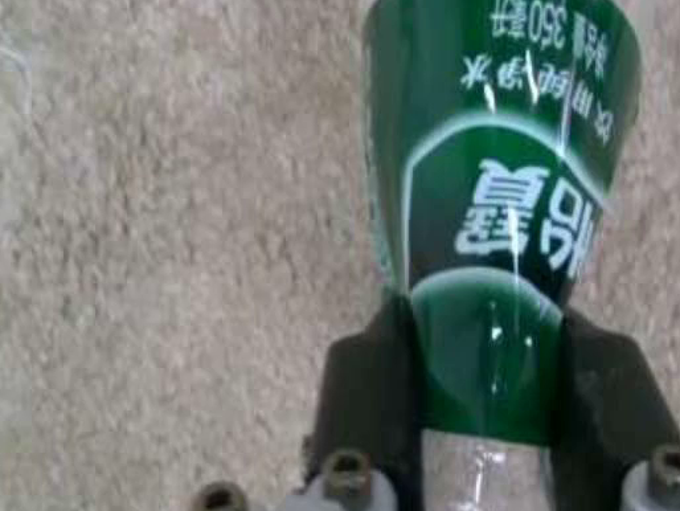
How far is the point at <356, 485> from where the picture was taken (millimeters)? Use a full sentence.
The point at <356, 485> lies at roughly 83 millimeters from the camera.
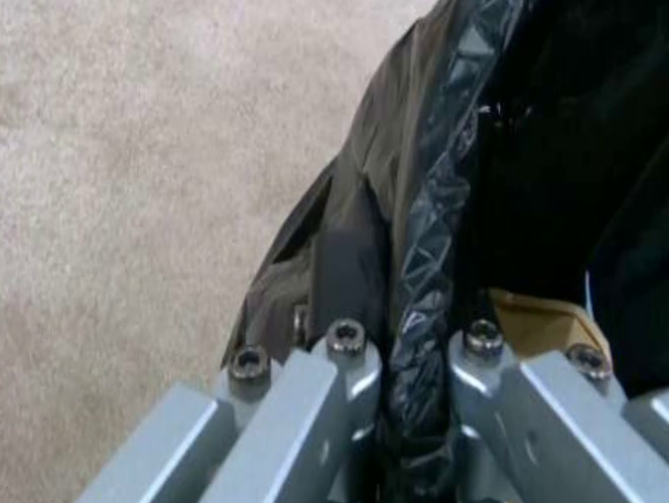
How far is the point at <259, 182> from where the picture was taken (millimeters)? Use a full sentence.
The point at <259, 182> lies at roughly 631 millimeters from the camera.
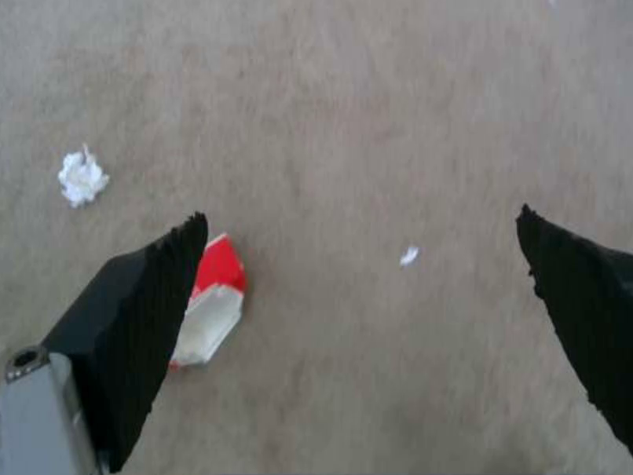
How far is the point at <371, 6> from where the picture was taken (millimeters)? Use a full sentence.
The point at <371, 6> lies at roughly 704 millimeters from the camera.
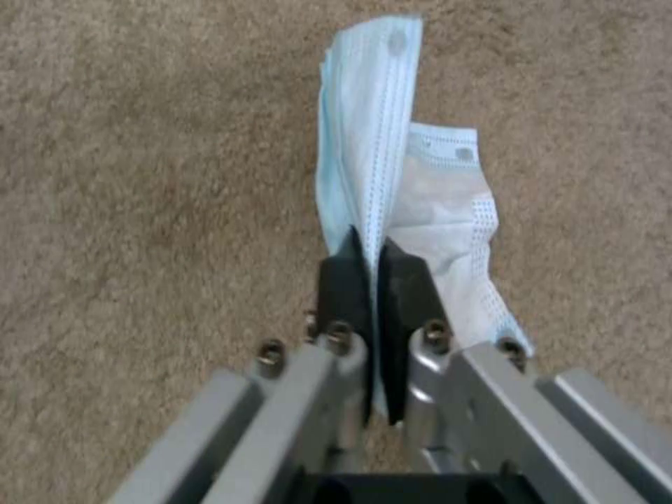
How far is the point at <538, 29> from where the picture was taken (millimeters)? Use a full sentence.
The point at <538, 29> lies at roughly 174 millimeters from the camera.
